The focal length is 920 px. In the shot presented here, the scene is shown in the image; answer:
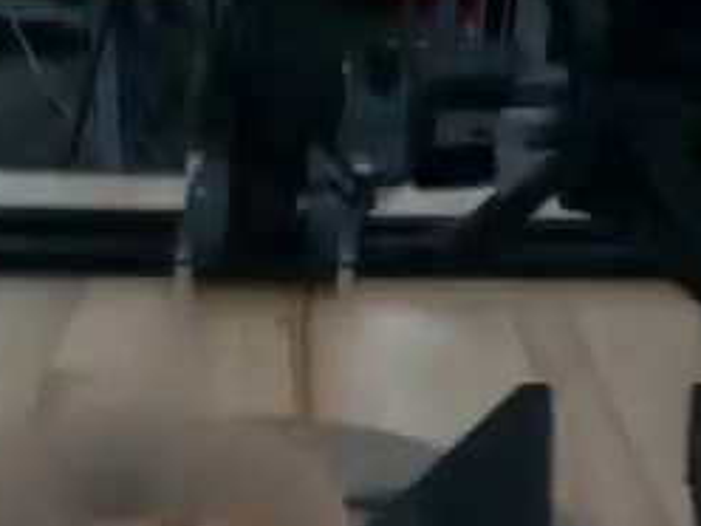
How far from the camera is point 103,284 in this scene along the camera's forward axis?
667 mm

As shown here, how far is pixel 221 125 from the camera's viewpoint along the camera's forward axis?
60.9cm

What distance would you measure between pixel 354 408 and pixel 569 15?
0.935 ft

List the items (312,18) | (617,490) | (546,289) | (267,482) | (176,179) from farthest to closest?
1. (176,179)
2. (546,289)
3. (312,18)
4. (617,490)
5. (267,482)

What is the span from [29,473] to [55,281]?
0.935 ft

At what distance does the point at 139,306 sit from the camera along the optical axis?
0.640 metres

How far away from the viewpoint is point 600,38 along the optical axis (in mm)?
303

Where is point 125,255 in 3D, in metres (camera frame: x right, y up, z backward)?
(-0.149, 0.005, -0.678)

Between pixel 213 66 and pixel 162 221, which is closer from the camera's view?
pixel 213 66

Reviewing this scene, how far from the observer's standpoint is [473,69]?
290 millimetres

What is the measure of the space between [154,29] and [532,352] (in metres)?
2.974

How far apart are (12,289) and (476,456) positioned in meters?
0.617

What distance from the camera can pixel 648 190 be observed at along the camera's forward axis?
0.288 metres

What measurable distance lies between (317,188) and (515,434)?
1.930 feet

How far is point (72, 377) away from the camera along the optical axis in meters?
0.564

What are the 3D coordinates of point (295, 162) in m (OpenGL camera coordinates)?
(-0.033, 0.067, -0.633)

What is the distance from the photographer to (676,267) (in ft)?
0.928

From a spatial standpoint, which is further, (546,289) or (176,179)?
(176,179)

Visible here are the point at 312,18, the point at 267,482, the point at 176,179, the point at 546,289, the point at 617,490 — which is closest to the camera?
the point at 267,482

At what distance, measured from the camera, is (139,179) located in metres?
0.799

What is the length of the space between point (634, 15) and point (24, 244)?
0.504 meters

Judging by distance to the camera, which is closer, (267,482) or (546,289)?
(267,482)

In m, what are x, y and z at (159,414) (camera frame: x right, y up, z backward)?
(-0.080, -0.066, -0.424)
